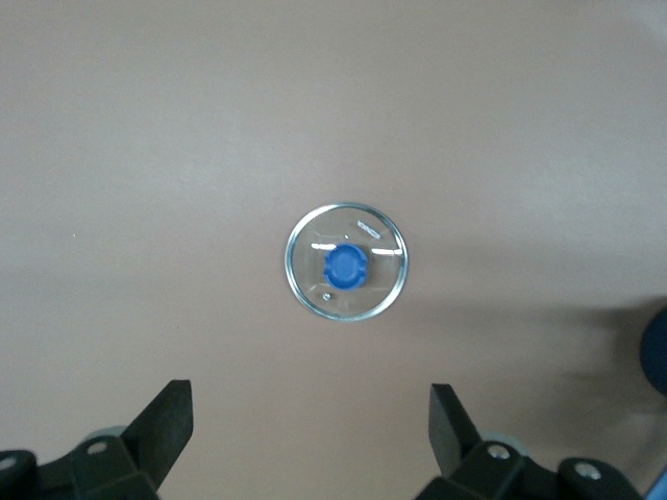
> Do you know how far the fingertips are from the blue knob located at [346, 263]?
359mm.
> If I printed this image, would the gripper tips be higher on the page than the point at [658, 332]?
No.
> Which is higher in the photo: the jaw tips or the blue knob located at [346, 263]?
The blue knob located at [346, 263].
